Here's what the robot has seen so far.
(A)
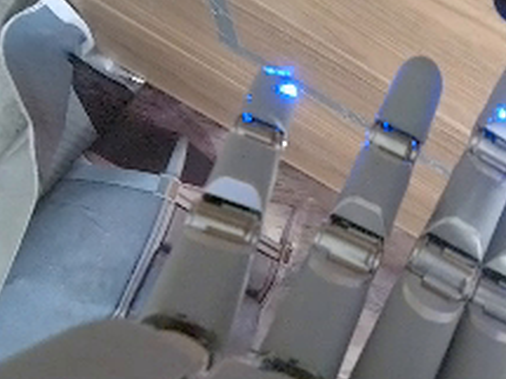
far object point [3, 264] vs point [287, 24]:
Point [3, 264].
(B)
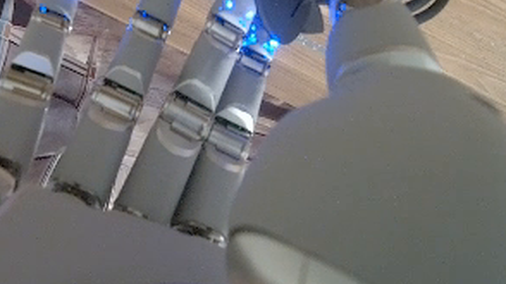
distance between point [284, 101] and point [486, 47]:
15.0in.
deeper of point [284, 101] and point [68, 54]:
Point [284, 101].
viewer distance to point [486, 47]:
15.7in.
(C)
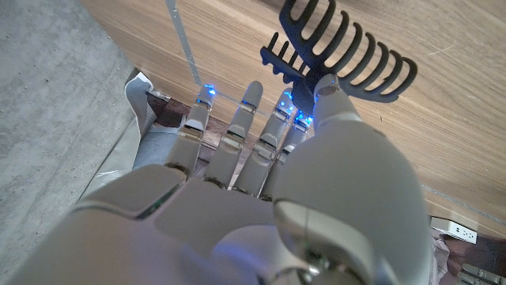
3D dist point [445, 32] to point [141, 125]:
27.7in.
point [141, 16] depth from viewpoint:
12.2in.
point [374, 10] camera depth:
6.4in.
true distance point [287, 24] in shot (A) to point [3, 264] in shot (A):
16.6in.
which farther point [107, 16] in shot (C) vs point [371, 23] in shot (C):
Point [107, 16] in shot (C).
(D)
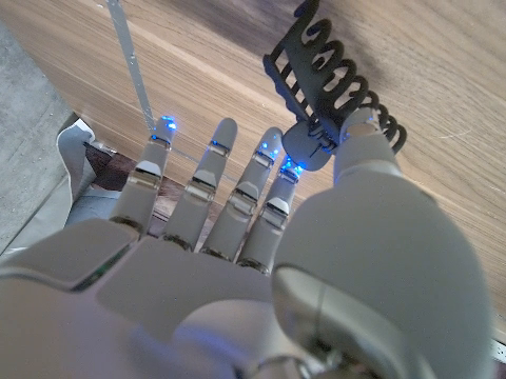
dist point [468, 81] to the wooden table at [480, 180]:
4.6in.
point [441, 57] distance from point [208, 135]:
11.1in.
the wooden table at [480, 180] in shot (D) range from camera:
9.5in.
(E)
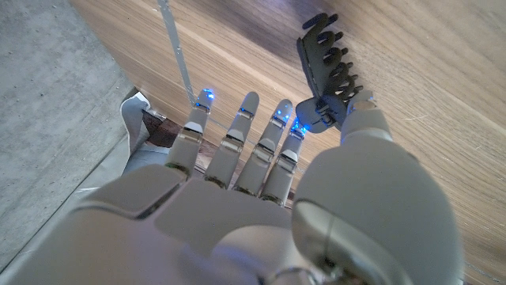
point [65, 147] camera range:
17.8in.
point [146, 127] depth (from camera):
26.9in.
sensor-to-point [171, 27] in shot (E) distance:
9.7in.
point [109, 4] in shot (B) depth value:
23.5in.
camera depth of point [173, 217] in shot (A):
29.0in.
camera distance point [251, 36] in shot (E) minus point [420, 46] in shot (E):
2.5in.
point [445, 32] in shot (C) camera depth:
6.2in.
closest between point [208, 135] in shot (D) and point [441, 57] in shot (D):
Point [441, 57] in shot (D).
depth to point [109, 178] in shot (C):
22.4in.
